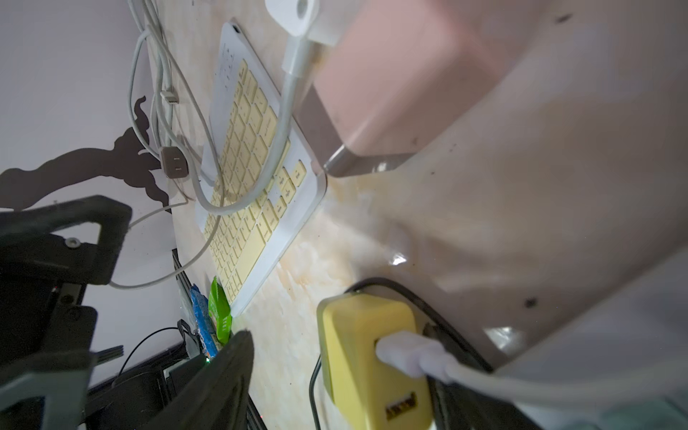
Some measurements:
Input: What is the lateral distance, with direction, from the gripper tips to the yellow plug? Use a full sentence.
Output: In the left-right direction, the yellow plug is displaced from the claw by 0.015 m right.
